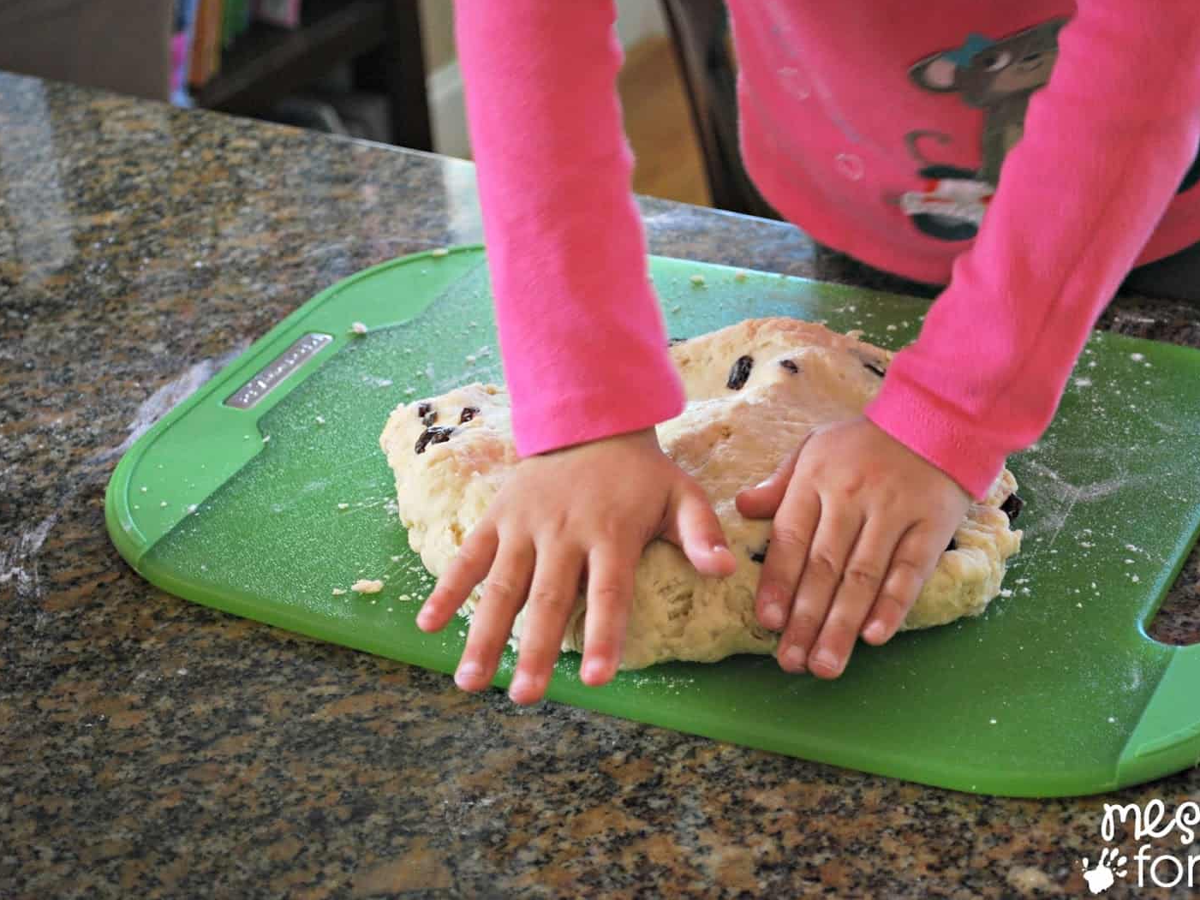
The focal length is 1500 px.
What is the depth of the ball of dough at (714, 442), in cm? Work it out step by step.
Endpoints: (424, 571), (1008, 470)
Real size ≈ 35.0 cm
Size in the image = sqrt((1008 - 424)^2 + (571 - 470)^2) = 593 px
Distance from the camera = focal length * real size / size in the image = 1500 * 35.0 / 593 = 88.5 cm
